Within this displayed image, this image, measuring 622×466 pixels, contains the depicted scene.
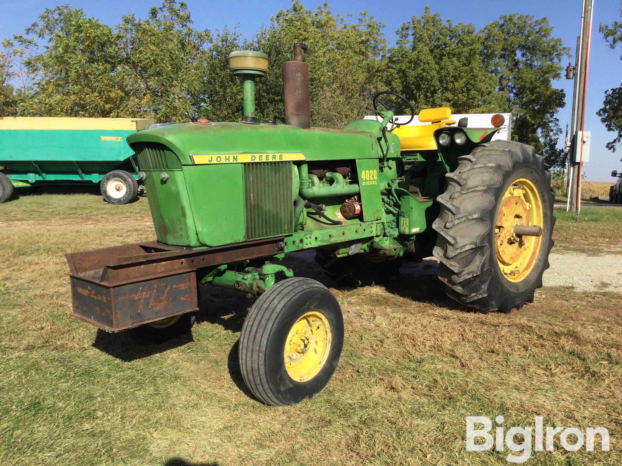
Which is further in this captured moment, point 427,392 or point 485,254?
point 485,254

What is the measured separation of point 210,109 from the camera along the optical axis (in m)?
16.6

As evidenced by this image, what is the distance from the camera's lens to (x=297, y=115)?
12.9ft

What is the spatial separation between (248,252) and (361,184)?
1.35 meters

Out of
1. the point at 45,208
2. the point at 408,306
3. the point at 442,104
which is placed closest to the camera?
the point at 408,306

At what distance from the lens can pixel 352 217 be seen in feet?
14.6

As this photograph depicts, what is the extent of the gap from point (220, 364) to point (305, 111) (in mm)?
2111

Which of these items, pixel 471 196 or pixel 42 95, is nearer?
pixel 471 196

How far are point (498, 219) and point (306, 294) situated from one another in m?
2.37

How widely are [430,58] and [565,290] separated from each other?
24.9 m

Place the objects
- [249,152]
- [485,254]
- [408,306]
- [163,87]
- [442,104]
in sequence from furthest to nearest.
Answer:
[442,104] → [163,87] → [408,306] → [485,254] → [249,152]

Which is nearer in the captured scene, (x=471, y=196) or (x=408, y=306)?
(x=471, y=196)

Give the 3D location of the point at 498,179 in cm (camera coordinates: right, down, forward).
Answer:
(165, -47, 426)

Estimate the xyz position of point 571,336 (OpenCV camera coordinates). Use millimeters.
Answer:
(2150, 853, 4004)

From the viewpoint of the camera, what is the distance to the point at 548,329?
4.17 metres

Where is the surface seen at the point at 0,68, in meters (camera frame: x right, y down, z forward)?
(-18.67, -9.91, 29.14)

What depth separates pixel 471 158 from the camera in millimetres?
4461

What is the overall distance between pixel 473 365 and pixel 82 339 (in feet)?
10.6

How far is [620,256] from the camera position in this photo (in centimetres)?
707

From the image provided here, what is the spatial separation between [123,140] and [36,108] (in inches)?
507

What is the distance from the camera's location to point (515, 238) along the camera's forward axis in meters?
4.80

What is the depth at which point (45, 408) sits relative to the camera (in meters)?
3.05

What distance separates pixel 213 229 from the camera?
10.7ft
